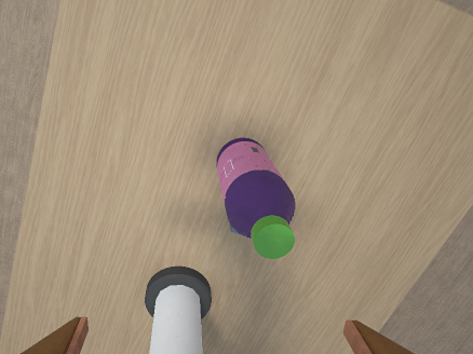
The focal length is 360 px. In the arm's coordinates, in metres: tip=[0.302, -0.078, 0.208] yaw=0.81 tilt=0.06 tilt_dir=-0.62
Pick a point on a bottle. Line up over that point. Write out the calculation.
Bottle: at (256, 196)
Going straight down, the gripper lands at: (196, 119)
Error right in the picture ≈ 0.045 m
Error up in the picture ≈ -0.030 m
Picture right, in the arm's axes = (cos(yaw), sin(yaw)) = (cos(0.81), sin(0.81)) = (0.689, 0.724)
Picture up, in the arm's axes = (-sin(yaw), cos(yaw)) = (-0.724, 0.689)
Move = error right · picture right + error up · picture up = 0.045 · (0.689, 0.724) + (-0.030) · (-0.724, 0.689) = (0.053, 0.012) m
Target = tip + move = (0.302, -0.078) + (0.053, 0.012) = (0.355, -0.066) m
Length of the move = √(0.053² + 0.012²) = 0.054 m
Lined up to begin with (within 0.02 m)? 0.054 ≥ 0.02, so no
